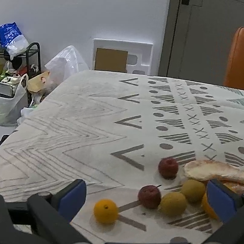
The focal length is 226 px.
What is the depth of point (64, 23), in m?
1.52
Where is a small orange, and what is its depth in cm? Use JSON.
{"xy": [106, 211], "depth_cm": 19.8}
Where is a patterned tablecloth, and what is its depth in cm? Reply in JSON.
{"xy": [77, 123], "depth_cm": 33.5}
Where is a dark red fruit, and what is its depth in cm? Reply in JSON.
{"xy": [149, 196], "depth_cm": 22.4}
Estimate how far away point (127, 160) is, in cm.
28.0
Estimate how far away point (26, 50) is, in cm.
145.7
